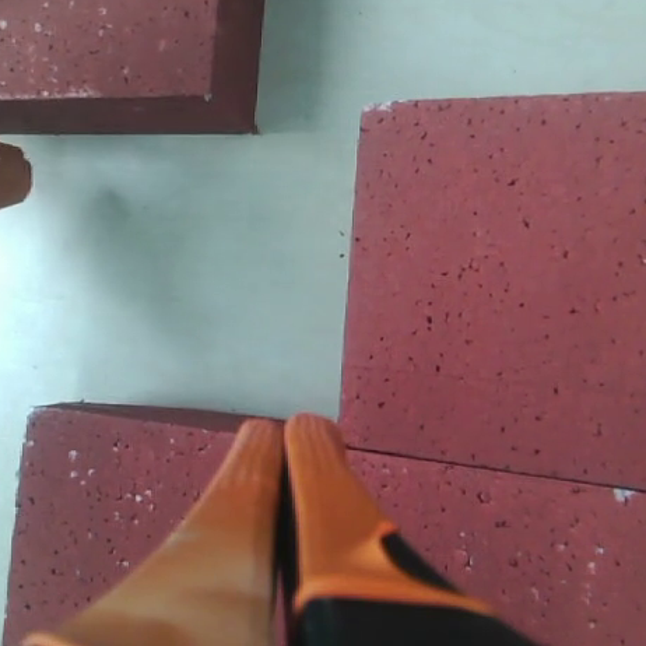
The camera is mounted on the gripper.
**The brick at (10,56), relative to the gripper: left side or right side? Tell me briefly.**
The brick at (10,56) is positioned to the gripper's left.

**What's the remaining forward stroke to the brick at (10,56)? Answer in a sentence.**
Only counting the approach direction, the brick at (10,56) is forward of the fingertip plane by 0.208 m.

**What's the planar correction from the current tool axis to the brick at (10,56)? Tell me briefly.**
You'd move 0.115 m left and 0.061 m up.

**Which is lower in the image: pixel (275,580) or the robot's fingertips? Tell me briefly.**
In the image, pixel (275,580) appears lower than the robot's fingertips.

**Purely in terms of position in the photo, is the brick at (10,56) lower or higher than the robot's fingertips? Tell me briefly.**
The brick at (10,56) is higher in the photo.

